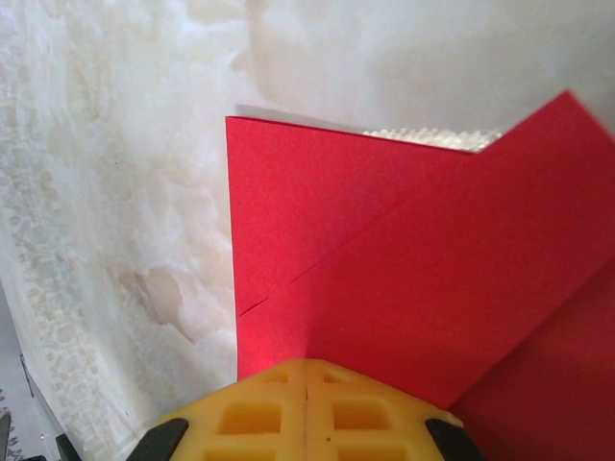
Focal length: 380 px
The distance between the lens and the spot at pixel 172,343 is 14.9 cm.
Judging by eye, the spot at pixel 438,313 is 6.5 cm from the camera.
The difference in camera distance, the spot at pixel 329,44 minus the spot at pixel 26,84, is -13.1 cm.
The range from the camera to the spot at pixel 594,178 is 4.6 cm.
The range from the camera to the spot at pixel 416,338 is 6.9 cm.
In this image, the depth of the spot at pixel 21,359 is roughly 55.7 cm.
